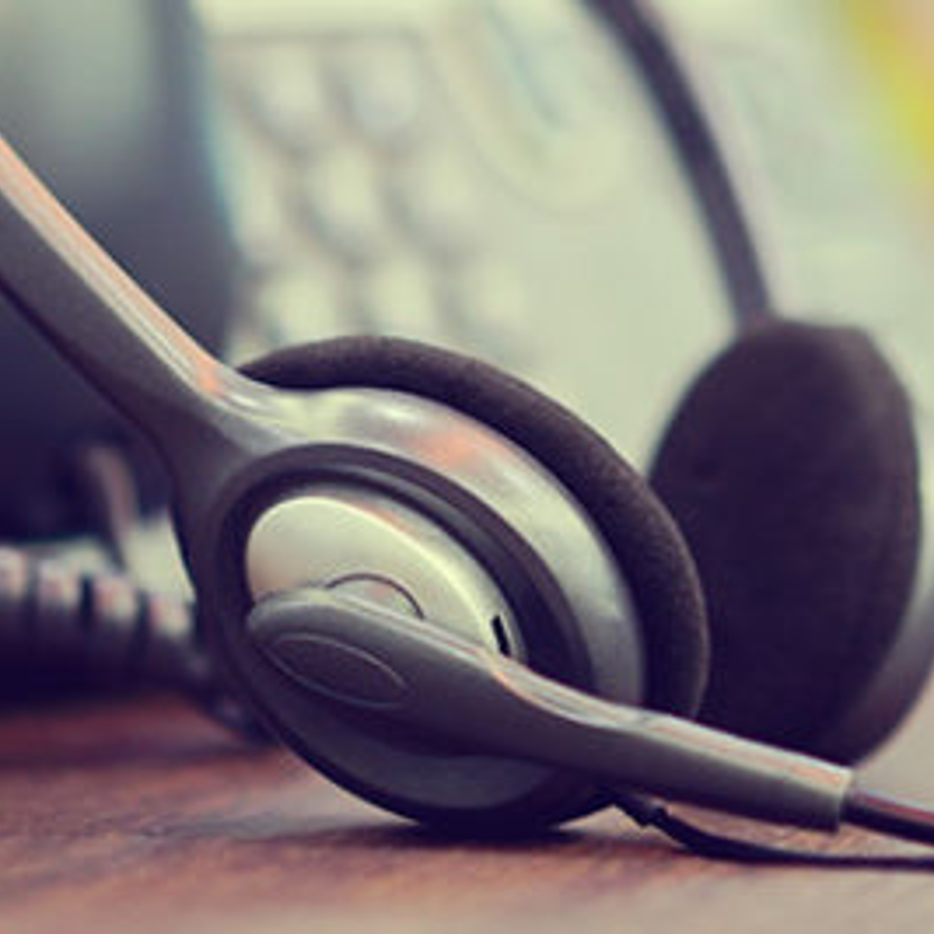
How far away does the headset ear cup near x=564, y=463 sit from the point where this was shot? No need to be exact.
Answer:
I'd estimate 45 centimeters.
